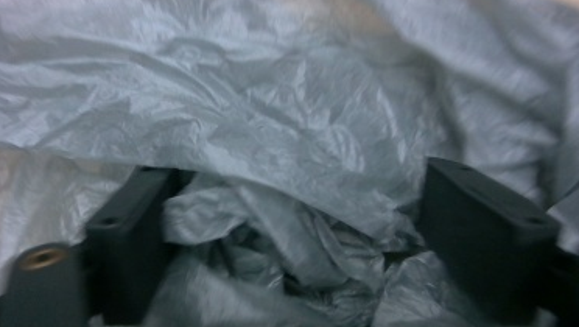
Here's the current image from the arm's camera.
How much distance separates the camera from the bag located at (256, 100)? ~9.7 centimeters
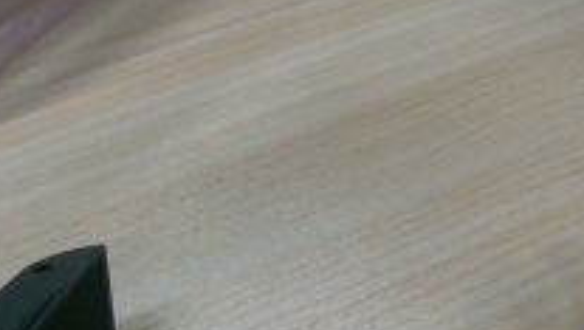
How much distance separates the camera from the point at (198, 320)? ~10.7 centimeters
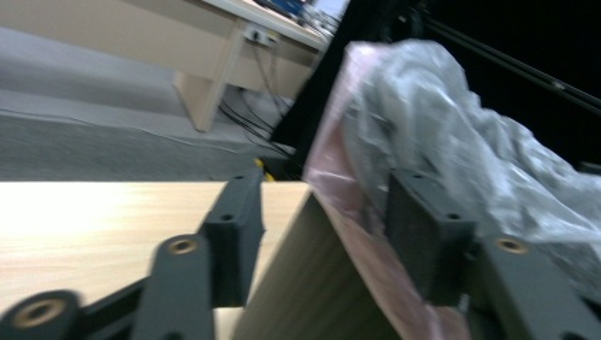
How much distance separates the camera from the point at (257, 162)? ~181.8 centimeters
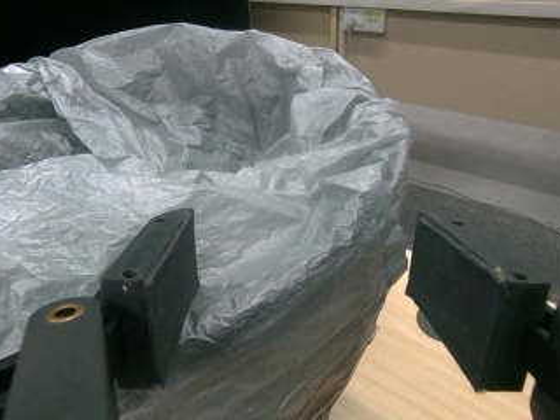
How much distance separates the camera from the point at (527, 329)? ~6.9 centimeters
